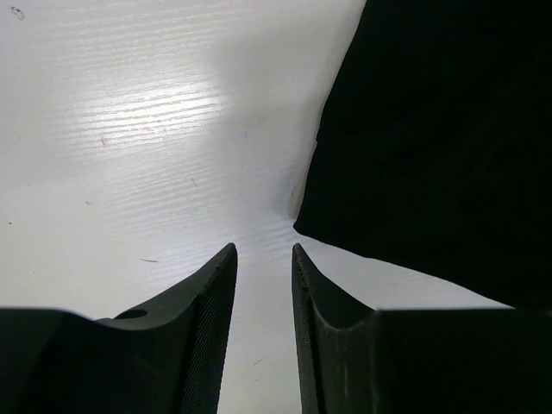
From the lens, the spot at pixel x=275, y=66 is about 8 in away.
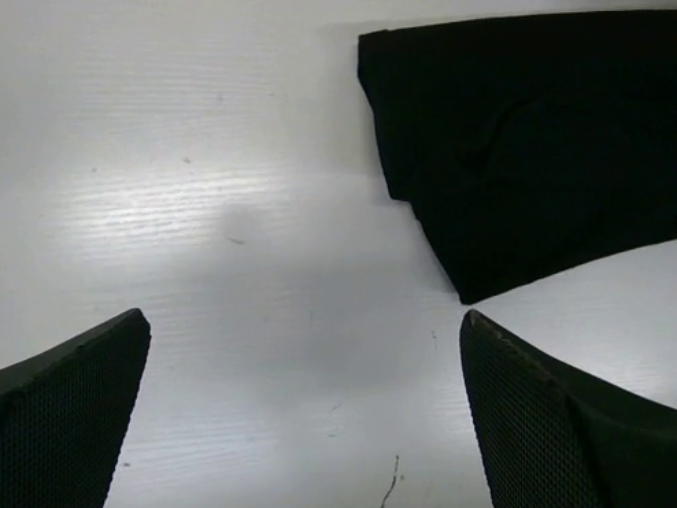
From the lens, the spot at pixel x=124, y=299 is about 13 in away.
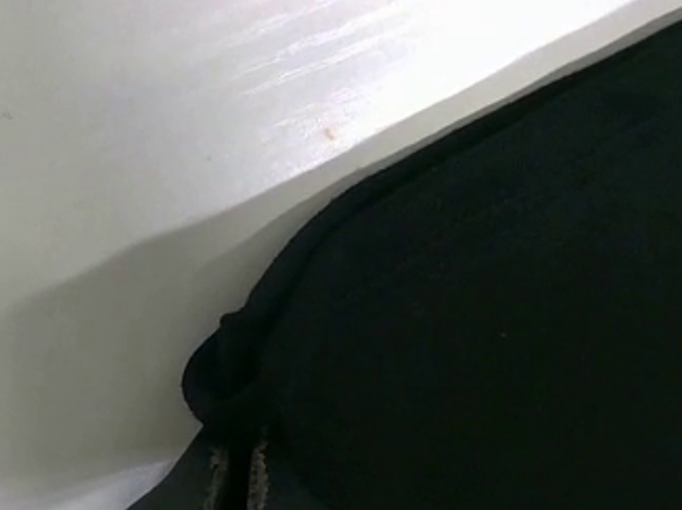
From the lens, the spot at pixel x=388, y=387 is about 6 in away.
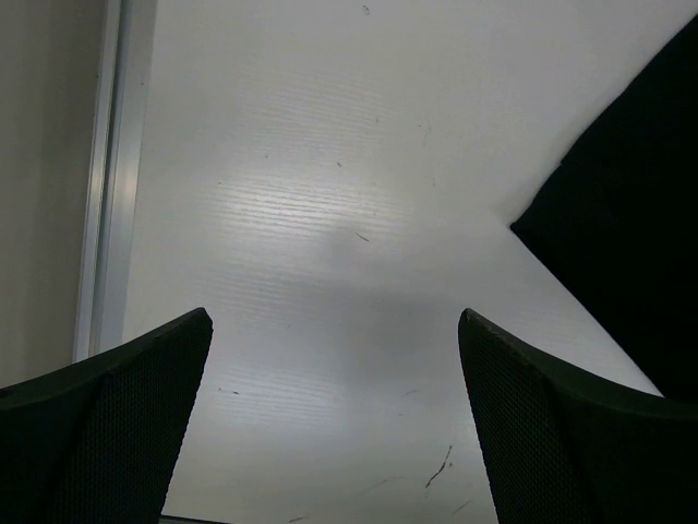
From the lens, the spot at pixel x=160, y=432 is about 4 in away.
